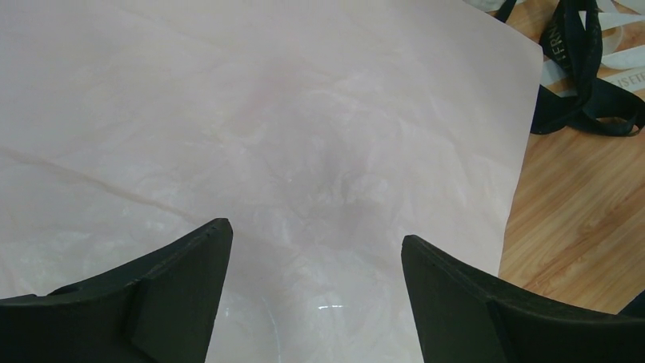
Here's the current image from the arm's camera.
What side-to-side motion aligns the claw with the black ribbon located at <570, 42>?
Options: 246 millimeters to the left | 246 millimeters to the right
246 millimeters to the right
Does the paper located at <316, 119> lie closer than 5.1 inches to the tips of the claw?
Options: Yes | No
No
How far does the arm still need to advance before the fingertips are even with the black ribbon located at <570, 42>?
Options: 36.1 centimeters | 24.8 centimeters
24.8 centimeters
